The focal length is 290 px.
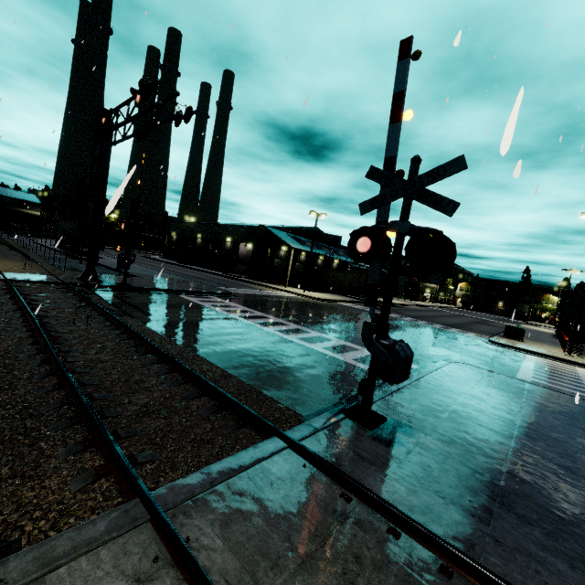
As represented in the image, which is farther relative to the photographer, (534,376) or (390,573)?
(534,376)

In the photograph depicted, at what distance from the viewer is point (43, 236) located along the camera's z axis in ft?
206

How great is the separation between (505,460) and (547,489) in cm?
68

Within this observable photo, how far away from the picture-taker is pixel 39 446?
385 centimetres

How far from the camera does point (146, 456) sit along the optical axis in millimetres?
3893

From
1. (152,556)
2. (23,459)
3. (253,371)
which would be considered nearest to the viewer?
(152,556)

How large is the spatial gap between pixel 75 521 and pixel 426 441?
5277mm

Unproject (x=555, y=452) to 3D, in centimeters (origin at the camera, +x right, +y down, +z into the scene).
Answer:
(526, 321, 585)

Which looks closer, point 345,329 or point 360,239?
point 360,239

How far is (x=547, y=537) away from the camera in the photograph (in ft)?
11.8

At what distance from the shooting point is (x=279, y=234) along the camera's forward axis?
41438mm

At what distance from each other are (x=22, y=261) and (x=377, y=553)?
82.7ft

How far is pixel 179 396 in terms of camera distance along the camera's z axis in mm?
5734

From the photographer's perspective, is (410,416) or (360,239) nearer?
(360,239)

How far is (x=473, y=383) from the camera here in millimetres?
9703

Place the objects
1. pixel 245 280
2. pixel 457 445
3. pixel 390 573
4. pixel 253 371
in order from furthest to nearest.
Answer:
pixel 245 280
pixel 253 371
pixel 457 445
pixel 390 573

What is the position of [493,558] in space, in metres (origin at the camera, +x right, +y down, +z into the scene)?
(2.18, 2.89, 3.18)

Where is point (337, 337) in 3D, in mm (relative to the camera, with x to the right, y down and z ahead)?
(2235, 2235, 14445)

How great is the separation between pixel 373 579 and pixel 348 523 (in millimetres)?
589

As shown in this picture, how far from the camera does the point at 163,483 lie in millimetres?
3514

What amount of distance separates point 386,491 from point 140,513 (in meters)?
2.99

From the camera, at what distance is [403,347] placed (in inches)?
212

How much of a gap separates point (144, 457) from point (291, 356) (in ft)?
21.1
